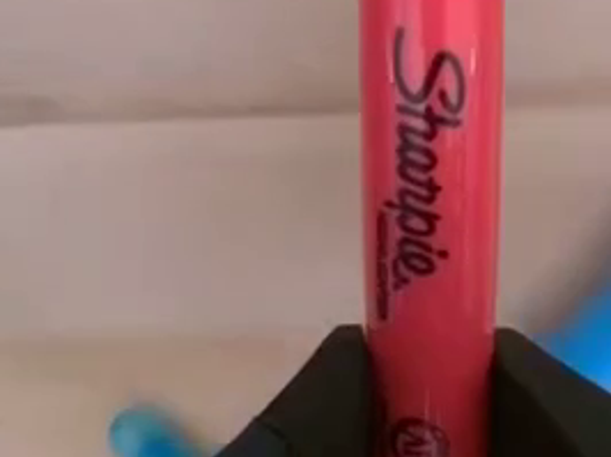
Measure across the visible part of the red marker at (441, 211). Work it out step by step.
Actual size ≈ 1.6 cm
Endpoints: (366, 211), (497, 211)
Size in pixels = 497 − 366 = 131 px
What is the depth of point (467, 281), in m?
0.090
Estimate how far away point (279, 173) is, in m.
0.152
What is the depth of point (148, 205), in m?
0.154
